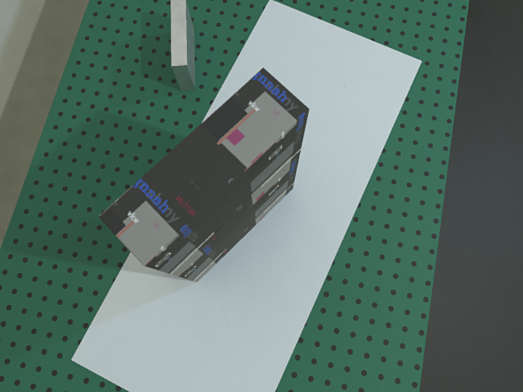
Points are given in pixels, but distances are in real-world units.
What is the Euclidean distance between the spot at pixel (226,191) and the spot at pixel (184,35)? 31.0 cm
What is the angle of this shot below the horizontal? 76°
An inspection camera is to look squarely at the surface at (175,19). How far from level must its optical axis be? 89°
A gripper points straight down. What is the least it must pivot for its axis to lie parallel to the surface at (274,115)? 90°
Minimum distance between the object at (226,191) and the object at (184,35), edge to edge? 14.5 cm
